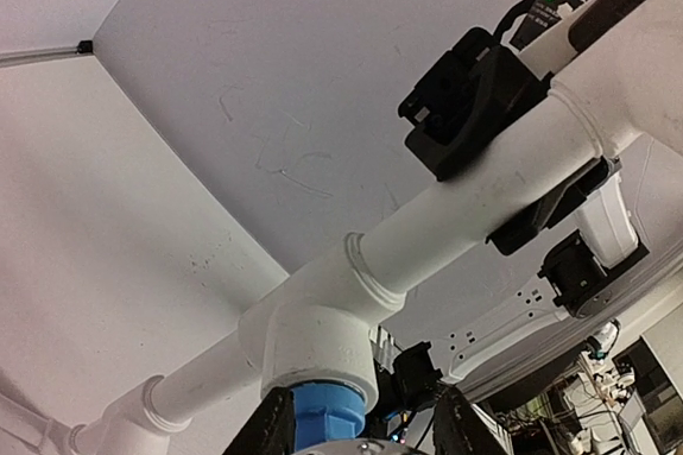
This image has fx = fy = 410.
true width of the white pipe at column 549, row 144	2.0 centimeters
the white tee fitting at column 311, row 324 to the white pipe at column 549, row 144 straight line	9.6 centimeters
